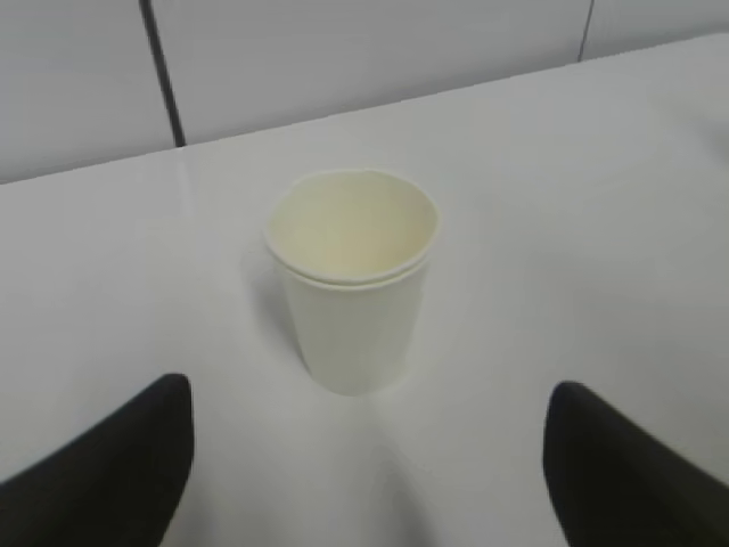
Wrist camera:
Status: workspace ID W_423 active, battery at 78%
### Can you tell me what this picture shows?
A plain off-white cup stands upright on a white surface, with two dark gripper fingers reaching in from the bottom corners.

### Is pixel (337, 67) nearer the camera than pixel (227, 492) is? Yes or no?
no

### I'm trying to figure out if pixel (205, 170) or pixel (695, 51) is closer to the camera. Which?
pixel (205, 170)

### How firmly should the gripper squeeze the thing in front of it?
Gently, so it doesn't get crushed

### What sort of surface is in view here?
A smooth white tabletop

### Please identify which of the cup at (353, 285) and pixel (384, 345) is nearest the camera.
the cup at (353, 285)

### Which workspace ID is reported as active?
W_423

